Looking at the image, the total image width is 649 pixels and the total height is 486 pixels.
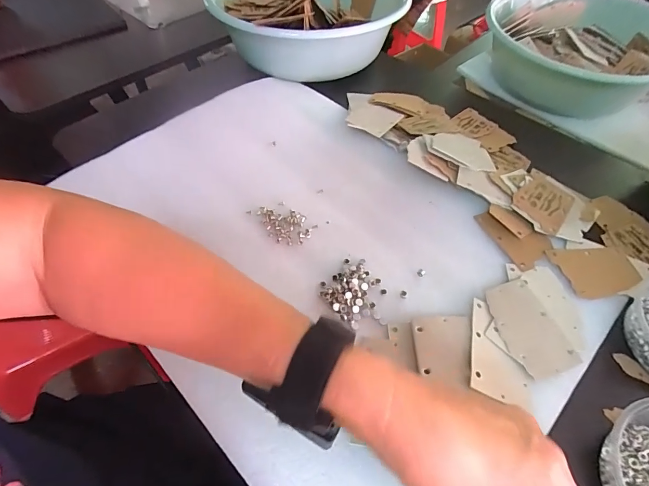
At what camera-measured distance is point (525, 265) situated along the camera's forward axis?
37.0 centimetres

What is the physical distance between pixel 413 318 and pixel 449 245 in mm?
94

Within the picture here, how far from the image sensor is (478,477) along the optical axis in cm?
17.3

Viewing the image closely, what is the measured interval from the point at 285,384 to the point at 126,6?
871 mm

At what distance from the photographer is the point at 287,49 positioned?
499 millimetres

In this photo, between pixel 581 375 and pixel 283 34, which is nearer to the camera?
pixel 581 375

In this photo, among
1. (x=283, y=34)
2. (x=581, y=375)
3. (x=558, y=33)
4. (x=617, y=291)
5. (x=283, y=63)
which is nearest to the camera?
(x=581, y=375)

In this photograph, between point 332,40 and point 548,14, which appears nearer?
point 332,40

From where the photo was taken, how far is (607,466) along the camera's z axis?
268mm

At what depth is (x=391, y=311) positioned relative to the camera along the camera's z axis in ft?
1.115

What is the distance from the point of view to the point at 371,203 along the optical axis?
0.418m

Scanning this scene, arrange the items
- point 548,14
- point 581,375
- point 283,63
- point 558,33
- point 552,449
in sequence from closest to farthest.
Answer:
point 552,449
point 581,375
point 283,63
point 558,33
point 548,14

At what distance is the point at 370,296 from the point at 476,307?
9.5 centimetres

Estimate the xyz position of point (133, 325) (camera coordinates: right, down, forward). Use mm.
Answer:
(-109, 47, 213)

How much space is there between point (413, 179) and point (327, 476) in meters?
0.307

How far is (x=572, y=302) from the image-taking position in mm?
349

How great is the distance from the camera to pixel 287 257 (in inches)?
14.77

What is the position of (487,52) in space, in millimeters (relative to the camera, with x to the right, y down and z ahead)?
(300, -352, 686)

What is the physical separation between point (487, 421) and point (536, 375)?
15.2 centimetres

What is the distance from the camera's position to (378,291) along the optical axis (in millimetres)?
352

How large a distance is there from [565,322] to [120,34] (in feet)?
2.741

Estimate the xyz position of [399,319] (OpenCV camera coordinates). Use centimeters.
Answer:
(6.7, 6.9, 33.3)
